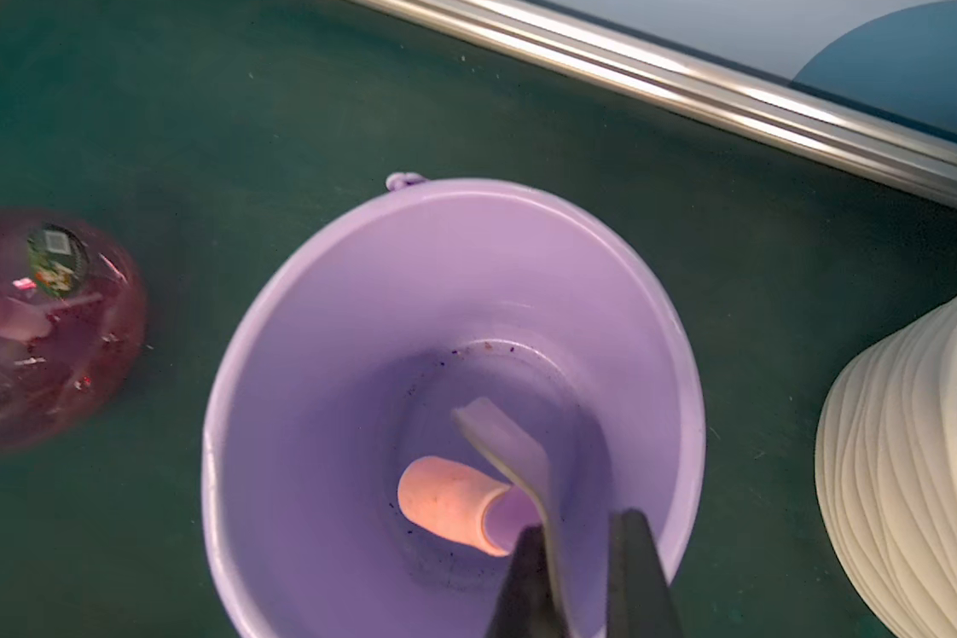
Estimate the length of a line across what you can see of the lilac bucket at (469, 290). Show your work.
Physical span: about 21.1 cm
Edges: (206, 546), (692, 358)
Span in pixels = sqrt((692 - 206)^2 + (546 - 358)^2) = 521 px
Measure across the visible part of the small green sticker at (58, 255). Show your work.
Physical span: about 4.1 cm
Edges: (56, 226), (61, 298)
Span in pixels = sqrt((61 - 56)^2 + (298 - 226)^2) = 72 px
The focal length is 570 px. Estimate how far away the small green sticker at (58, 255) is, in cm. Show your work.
Depth = focal length * physical span / span in pixels = 570 * 4.1 / 72 = 32.5 cm
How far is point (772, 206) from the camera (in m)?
0.494
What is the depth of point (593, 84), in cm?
49.9
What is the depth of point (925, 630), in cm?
29.9
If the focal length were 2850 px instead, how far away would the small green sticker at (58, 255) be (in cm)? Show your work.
Depth = focal length * physical span / span in pixels = 2850 * 4.1 / 72 = 162.3 cm
